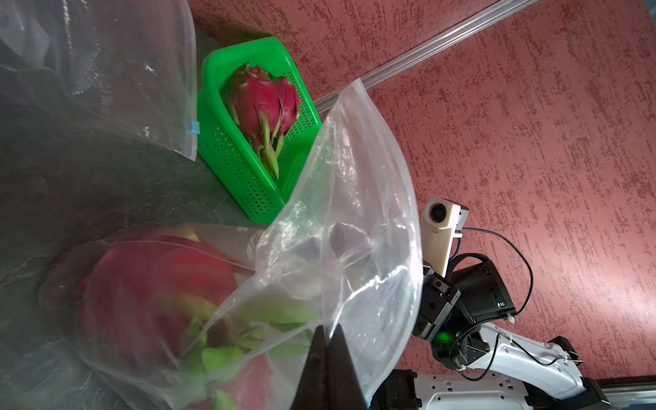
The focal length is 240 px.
What's the distance to the spot at pixel x=486, y=110 from the camera position? Give it in centimeters.
Answer:
71.1 centimetres
What's the distance to the spot at pixel x=531, y=366 from the camera position? Give it in centimeters.
Answer:
35.9 centimetres
What's the distance to the spot at pixel x=231, y=173 from the camera position? Give it in centimeters.
Answer:
33.9 centimetres
What's the distance to the spot at pixel x=379, y=16 from the camera position? Give it in centimeters.
Answer:
54.9 centimetres
What's the distance to the spot at pixel x=519, y=125 from the camera position? Give it in centimeters.
Answer:
68.6 centimetres
What's the distance to the spot at pixel x=244, y=196 from the camera position? Give it in centimeters.
Answer:
36.0 centimetres
